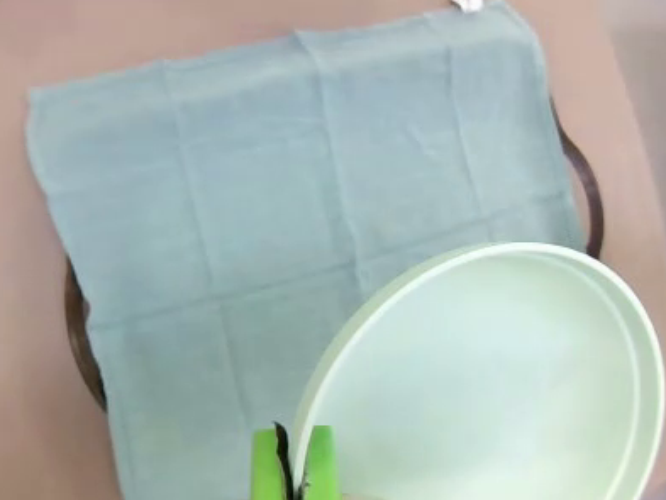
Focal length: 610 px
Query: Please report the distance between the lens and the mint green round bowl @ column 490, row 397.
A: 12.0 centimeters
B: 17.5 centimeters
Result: B: 17.5 centimeters
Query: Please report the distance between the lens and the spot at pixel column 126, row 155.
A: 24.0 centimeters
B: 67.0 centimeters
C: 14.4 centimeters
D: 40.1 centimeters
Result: D: 40.1 centimeters
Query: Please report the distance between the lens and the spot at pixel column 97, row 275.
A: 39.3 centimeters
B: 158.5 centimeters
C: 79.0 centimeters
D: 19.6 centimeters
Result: A: 39.3 centimeters
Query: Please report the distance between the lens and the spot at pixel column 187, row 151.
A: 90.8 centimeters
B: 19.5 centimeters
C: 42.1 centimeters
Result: C: 42.1 centimeters
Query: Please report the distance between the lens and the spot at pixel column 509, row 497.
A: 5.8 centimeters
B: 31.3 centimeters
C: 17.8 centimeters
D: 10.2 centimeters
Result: C: 17.8 centimeters
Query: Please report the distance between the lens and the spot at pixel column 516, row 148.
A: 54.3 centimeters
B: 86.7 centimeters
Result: A: 54.3 centimeters
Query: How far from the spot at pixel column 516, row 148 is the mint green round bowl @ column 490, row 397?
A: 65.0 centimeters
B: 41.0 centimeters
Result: B: 41.0 centimeters
